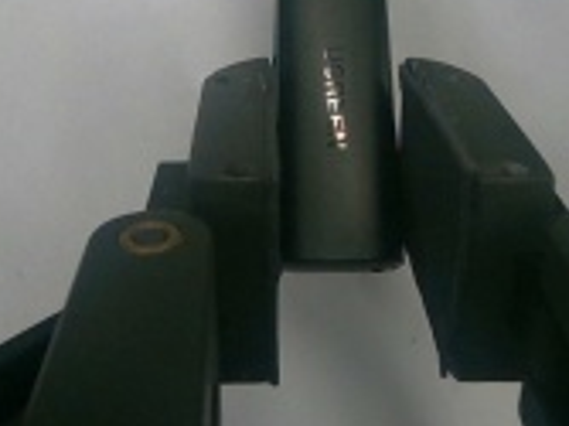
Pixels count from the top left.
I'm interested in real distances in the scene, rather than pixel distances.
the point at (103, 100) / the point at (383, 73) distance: 61 mm
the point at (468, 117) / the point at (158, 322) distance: 42 mm
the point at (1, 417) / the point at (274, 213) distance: 32 mm
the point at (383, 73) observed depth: 97 mm
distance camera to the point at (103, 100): 137 mm
